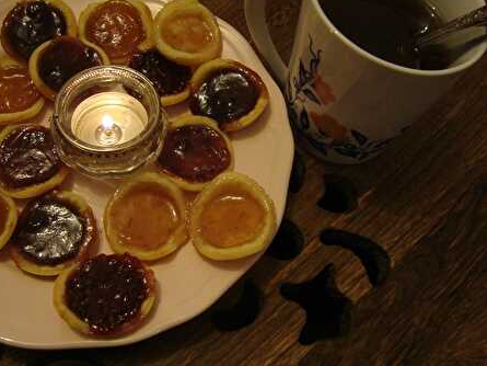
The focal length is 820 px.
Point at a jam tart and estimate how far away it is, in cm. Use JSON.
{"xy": [105, 295], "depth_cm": 40.4}
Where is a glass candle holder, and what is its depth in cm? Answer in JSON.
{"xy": [108, 122], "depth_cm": 46.4}
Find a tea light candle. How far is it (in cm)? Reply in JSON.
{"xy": [108, 118], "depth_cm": 46.6}
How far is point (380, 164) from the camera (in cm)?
47.2
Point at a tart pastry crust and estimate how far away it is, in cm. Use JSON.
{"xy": [90, 328], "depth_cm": 39.4}
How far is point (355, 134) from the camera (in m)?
0.432
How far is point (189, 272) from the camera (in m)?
0.418
